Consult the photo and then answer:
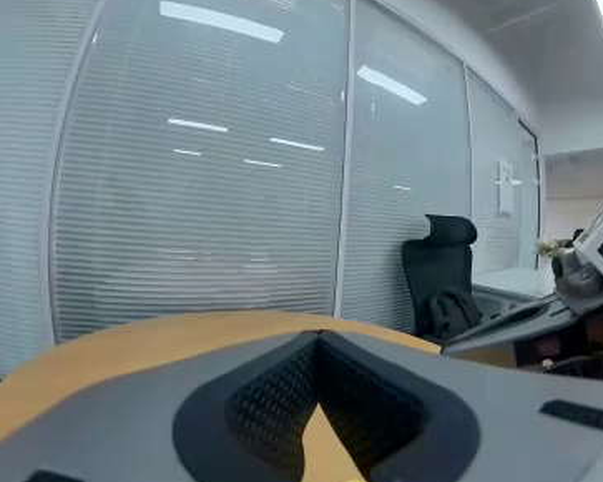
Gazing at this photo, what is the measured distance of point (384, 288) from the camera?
1.161 m

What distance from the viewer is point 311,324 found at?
0.806m

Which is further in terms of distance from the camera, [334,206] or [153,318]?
[334,206]

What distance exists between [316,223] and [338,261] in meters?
0.189

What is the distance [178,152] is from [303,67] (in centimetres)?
61.4

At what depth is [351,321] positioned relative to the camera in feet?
2.756

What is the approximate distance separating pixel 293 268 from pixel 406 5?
1.770 m

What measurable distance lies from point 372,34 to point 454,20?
1150mm

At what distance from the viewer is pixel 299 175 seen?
946 mm

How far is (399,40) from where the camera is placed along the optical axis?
1097mm

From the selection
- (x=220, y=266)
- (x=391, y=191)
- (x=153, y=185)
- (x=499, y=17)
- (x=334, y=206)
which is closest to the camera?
(x=153, y=185)

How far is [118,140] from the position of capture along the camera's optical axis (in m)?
0.675

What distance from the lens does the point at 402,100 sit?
1.127m

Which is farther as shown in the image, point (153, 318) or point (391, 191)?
point (391, 191)

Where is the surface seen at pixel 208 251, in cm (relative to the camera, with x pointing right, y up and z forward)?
(-31.8, -4.0, 84.0)

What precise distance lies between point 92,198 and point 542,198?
3.870 metres

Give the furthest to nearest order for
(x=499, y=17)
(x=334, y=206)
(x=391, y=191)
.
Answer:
(x=499, y=17), (x=391, y=191), (x=334, y=206)

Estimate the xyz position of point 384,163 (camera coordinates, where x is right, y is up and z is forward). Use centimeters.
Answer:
(39.1, 36.1, 110.1)

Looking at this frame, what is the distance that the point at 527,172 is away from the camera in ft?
6.614

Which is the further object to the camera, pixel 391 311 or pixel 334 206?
pixel 391 311

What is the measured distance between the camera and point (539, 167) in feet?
7.199

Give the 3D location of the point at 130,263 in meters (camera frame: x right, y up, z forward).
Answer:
(-0.555, -0.083, 0.740)

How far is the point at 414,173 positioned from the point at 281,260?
2.681 ft
